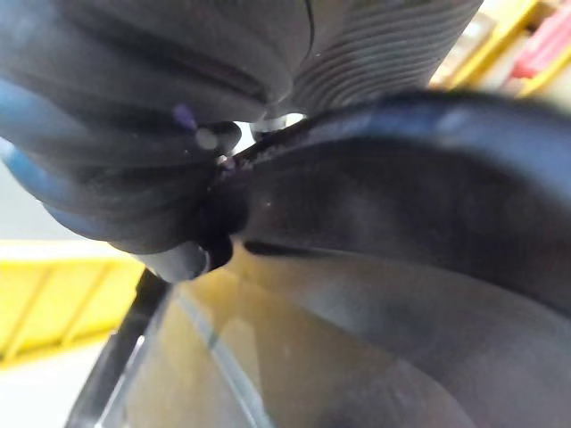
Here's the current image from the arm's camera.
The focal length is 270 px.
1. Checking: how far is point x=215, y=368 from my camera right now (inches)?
approx. 5.3 inches
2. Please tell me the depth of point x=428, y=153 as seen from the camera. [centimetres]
approx. 5.1 centimetres
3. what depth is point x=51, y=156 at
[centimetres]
approx. 3.9 centimetres
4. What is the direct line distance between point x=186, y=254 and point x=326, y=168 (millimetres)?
approx. 40 millimetres
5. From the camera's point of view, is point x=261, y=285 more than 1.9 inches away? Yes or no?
yes
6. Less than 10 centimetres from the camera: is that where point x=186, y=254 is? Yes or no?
yes
